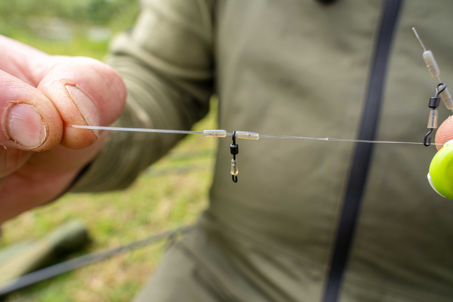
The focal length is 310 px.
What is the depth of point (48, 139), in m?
0.063
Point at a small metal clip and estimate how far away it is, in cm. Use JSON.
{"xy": [233, 162], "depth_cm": 8.1}
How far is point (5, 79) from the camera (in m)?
0.058
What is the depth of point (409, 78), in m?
0.085
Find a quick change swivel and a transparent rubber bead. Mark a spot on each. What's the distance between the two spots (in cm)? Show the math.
Quick change swivel: at (433, 111), depth ~ 7.2 cm
Transparent rubber bead: at (431, 64), depth ~ 7.3 cm
Difference across the image ~ 1.1 cm
Depth difference = 7.3 - 7.2 = 0.1 cm
Distance = sqrt(difference across the image**2 + depth difference**2) = sqrt(1.1**2 + 0.1**2) = 1.1 cm
